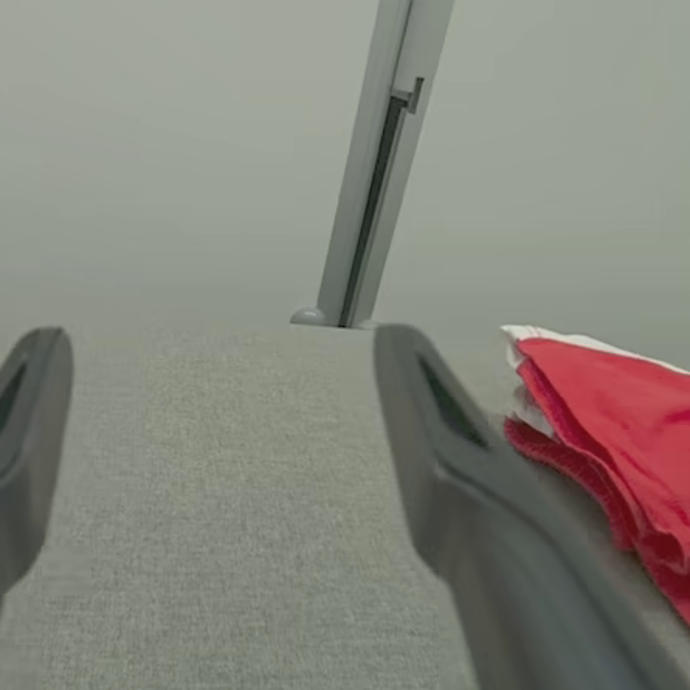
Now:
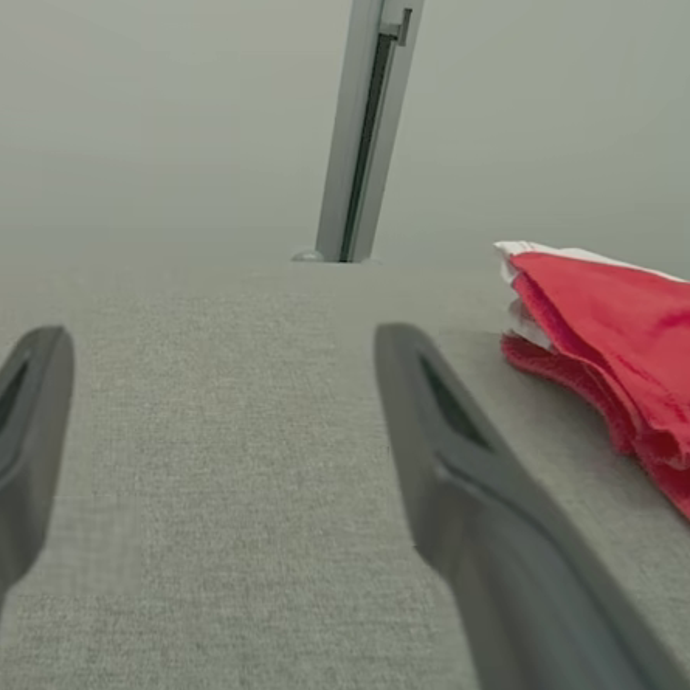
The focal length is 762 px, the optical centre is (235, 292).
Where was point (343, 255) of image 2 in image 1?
[343, 321]
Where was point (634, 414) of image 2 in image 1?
[637, 512]
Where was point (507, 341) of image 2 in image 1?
[510, 425]
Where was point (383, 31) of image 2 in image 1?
[395, 95]
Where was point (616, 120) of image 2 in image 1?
[620, 197]
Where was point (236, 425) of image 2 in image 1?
[236, 502]
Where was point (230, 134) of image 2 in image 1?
[238, 190]
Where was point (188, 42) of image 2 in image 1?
[202, 100]
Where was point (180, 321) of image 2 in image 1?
[184, 387]
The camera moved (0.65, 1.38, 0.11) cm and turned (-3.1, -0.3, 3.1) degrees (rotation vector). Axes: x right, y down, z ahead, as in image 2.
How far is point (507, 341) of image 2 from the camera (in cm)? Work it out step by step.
Match in image 1: (510, 425)
Lens distortion: small
Without the rotation = (510, 425) rotated by (3.1, 0.3, -3.1) degrees = (518, 368)
Parallax in y = 368 − 341 = 27 px
Pixels from centre = 368 − 292 = 76 px
Depth = (focal length × move down − pixels from centre × move ahead) ÷ parallax = (762 × 1.38 − 76 × 0.11) ÷ 27 = (1051.56 − 8.36) ÷ 27 = 1043.2 ÷ 27 = 38.6 cm
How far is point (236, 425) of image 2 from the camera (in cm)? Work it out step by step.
Match in image 1: (236, 502)
Lens distortion: small
Without the rotation = (236, 502) rotated by (3.1, 0.3, -3.1) degrees = (250, 458)
Parallax in y = 458 − 425 = 33 px
Pixels from centre = 458 − 292 = 166 px
Depth = (focal length × move down − pixels from centre × move ahead) ÷ parallax = (762 × 1.38 − 166 × 0.11) ÷ 33 = (1051.56 − 18.26) ÷ 33 = 1033.3 ÷ 33 = 31.3 cm
